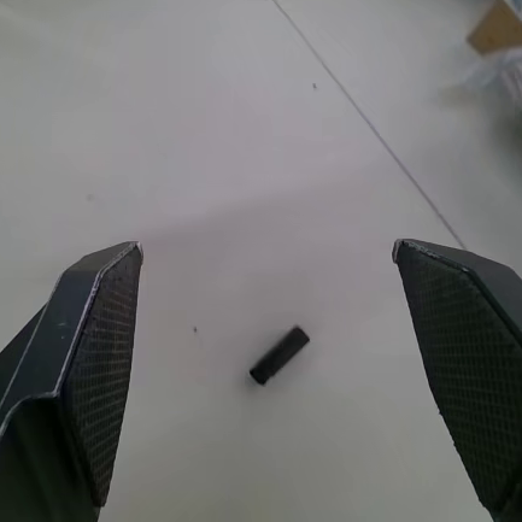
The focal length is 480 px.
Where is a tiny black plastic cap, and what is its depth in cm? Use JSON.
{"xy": [279, 353], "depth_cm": 19.1}
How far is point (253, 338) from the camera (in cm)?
19.8
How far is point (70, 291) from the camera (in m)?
0.072
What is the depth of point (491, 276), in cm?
7.3
